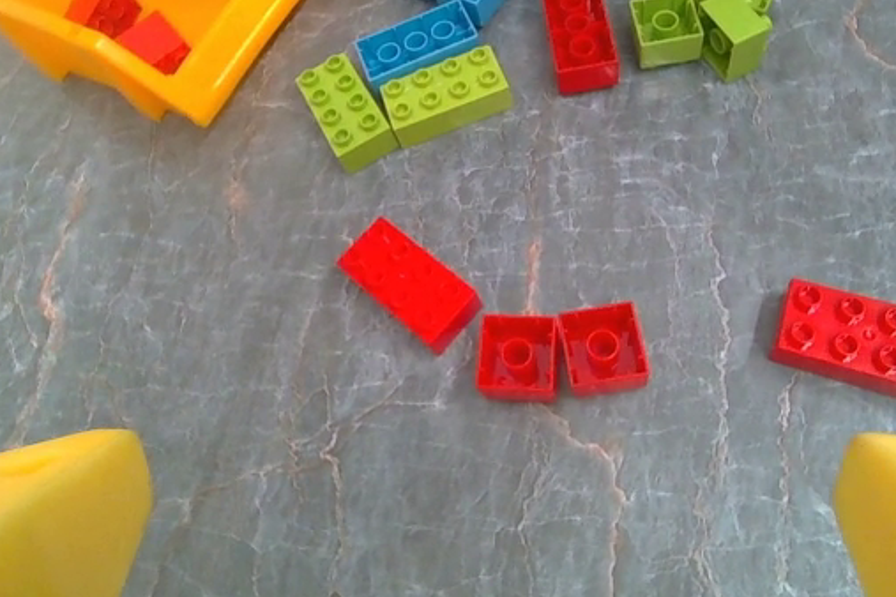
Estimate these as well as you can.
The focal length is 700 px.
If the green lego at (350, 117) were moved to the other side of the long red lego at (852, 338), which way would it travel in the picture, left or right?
right
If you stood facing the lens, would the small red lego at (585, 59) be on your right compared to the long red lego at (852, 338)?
yes
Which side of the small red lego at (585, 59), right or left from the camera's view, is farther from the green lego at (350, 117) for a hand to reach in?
right
